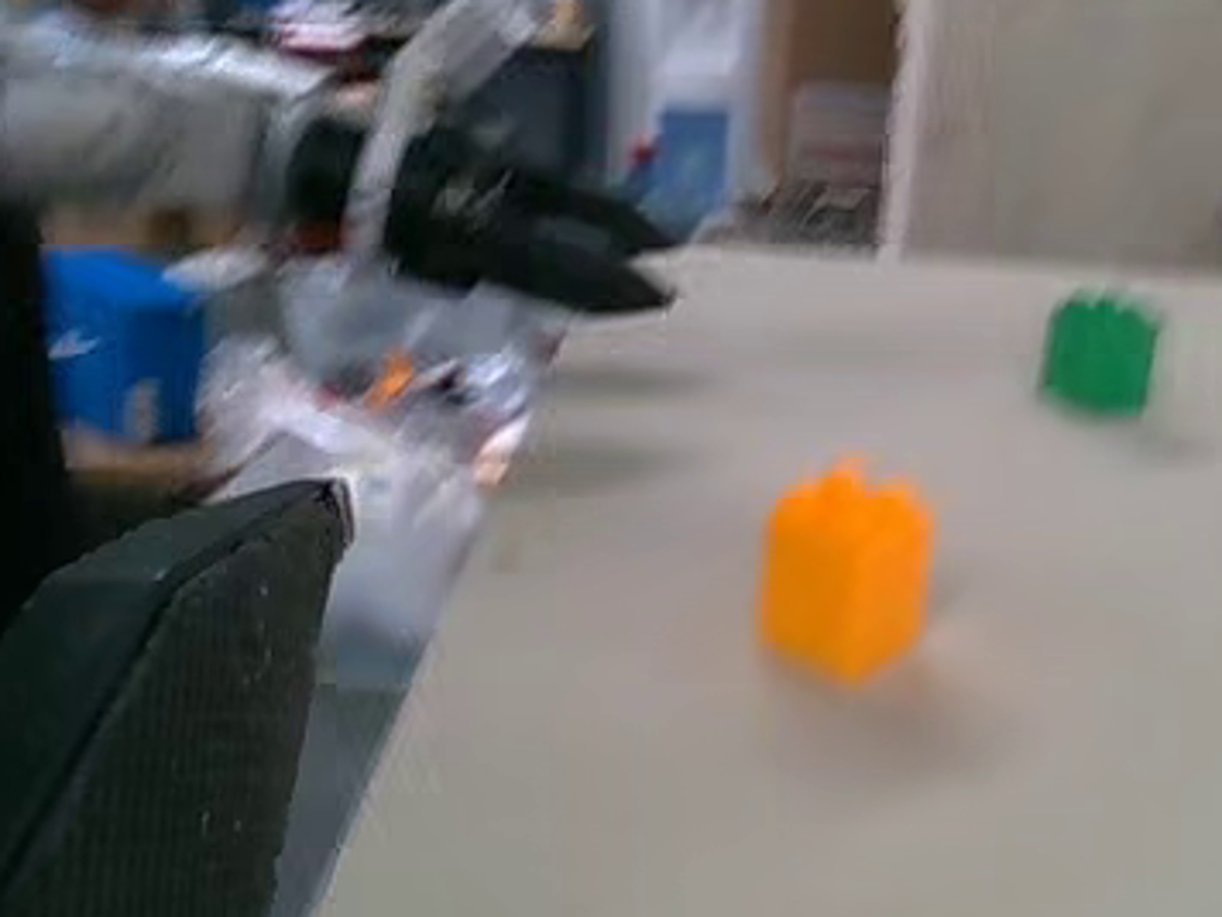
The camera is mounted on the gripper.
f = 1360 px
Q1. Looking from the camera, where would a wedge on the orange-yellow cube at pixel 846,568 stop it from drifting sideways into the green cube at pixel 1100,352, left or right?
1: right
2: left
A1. 1: right

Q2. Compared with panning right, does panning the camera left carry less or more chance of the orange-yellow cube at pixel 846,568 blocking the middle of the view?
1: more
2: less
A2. 2: less

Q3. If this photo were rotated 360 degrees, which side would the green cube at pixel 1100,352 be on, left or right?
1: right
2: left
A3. 1: right

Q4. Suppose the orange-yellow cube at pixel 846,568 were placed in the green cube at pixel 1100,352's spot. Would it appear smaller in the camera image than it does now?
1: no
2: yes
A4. 2: yes

